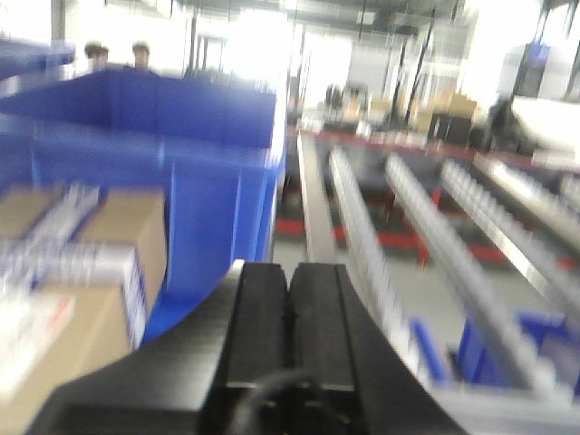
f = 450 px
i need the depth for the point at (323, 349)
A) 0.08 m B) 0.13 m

A)

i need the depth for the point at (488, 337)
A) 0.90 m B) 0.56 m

B)

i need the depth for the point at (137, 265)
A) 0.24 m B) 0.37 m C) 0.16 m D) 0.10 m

B)

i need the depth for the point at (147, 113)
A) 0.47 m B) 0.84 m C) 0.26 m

B)

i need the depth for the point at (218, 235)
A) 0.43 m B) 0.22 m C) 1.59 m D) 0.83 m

A)

